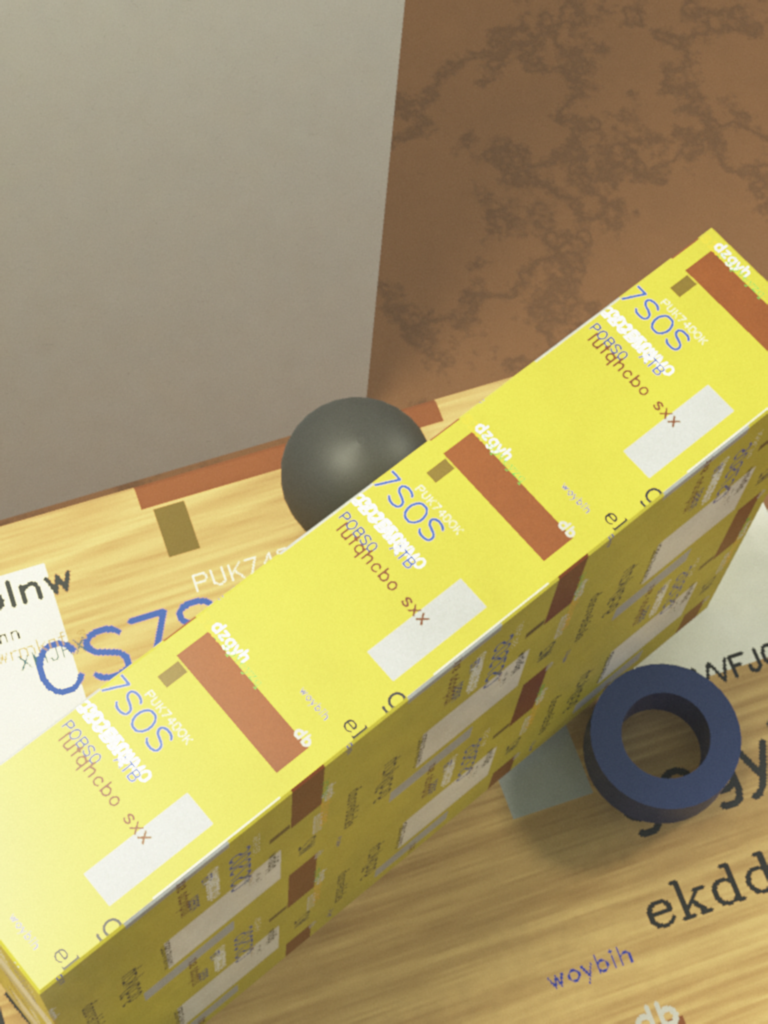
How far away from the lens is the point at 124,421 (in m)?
1.46

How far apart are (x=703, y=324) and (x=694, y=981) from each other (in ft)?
0.82

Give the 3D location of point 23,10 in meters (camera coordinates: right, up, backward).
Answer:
(-0.178, 0.248, -1.030)

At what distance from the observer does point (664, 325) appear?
59.7 cm

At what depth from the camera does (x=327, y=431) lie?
2.435 feet

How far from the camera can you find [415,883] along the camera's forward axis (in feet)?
2.40

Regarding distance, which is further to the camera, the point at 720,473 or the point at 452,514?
the point at 720,473

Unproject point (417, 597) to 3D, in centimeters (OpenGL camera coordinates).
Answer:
(0.9, -2.3, -55.9)

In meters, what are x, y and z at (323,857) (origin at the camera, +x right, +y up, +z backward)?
(-0.018, -0.105, -0.631)

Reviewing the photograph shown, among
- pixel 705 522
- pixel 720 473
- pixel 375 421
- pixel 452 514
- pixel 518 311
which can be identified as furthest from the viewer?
pixel 518 311

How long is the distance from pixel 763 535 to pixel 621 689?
0.09 m

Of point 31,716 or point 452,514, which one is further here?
point 31,716

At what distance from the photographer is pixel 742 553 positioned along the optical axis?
0.79m

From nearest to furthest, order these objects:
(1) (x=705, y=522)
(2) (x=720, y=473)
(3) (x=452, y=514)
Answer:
(3) (x=452, y=514), (2) (x=720, y=473), (1) (x=705, y=522)

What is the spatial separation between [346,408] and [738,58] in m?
1.09

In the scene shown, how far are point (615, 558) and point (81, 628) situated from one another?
24.7 cm

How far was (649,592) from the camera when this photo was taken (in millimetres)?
673

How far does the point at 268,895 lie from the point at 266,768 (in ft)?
0.30

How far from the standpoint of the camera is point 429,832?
0.73 metres

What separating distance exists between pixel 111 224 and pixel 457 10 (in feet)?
2.02

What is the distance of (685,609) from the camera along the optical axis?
748 mm

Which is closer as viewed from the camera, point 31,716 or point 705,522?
point 705,522

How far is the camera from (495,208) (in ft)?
5.47
